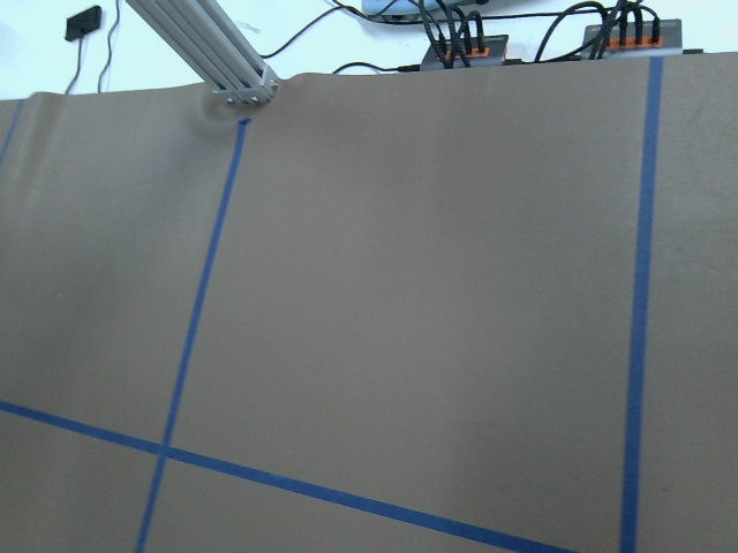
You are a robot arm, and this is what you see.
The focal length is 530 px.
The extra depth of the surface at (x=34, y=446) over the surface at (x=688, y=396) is 26.2 centimeters.
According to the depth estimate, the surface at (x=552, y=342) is 42.3 centimeters from the camera.
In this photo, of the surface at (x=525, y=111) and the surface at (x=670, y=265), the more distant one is the surface at (x=525, y=111).
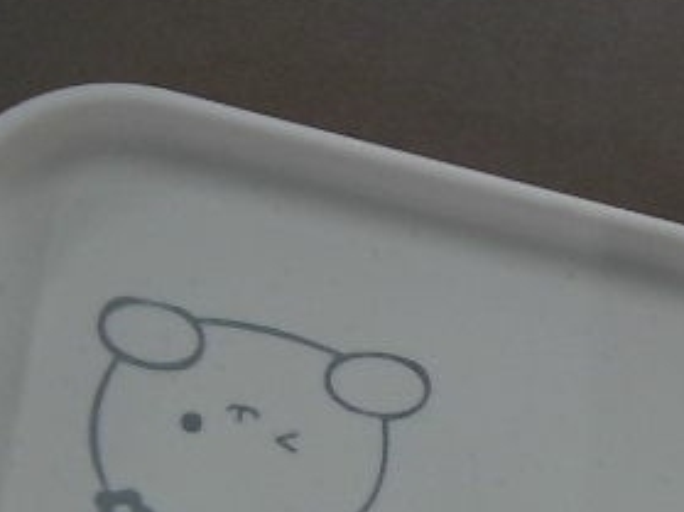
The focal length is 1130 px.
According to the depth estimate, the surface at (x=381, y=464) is 21.5 centimeters from the camera.
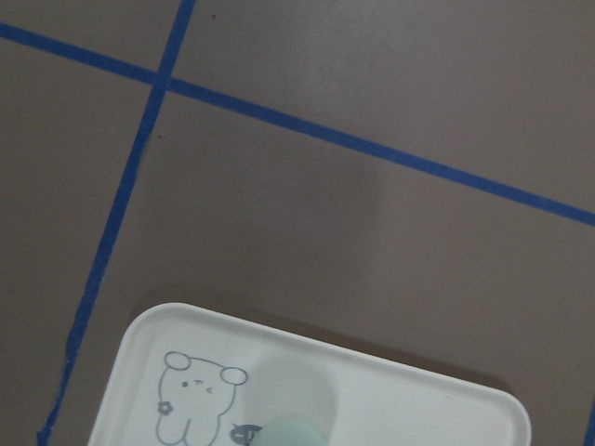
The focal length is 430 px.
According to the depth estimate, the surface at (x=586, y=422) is 37.3 centimeters from the camera.
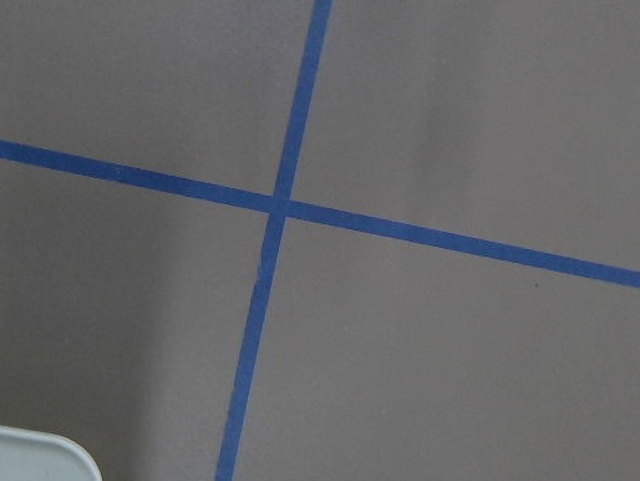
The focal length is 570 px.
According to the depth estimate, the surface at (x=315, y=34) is 34.0 centimeters from the camera.
